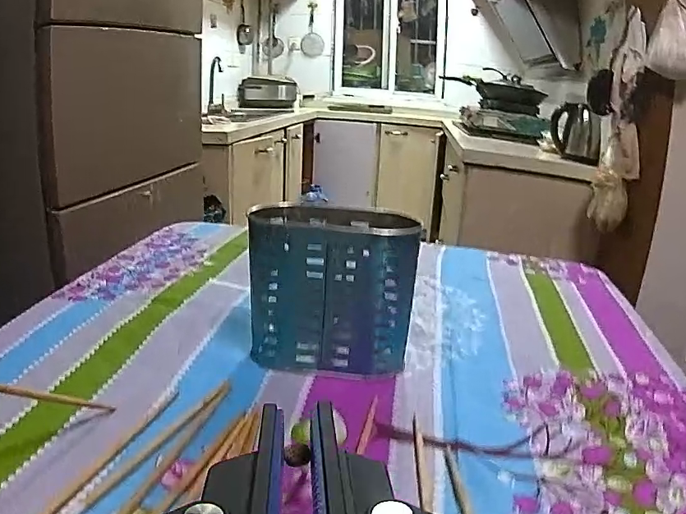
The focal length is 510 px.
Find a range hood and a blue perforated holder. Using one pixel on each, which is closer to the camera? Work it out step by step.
Range hood: at (534, 3), depth ≈ 177.1 cm
Blue perforated holder: at (329, 270), depth ≈ 43.1 cm
Comparison: 43.1 < 177.1
Answer: blue perforated holder
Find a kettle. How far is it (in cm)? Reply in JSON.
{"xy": [575, 130], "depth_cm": 154.4}
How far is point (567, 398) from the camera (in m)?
0.414
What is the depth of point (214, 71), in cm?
247.9
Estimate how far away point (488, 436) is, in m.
0.375
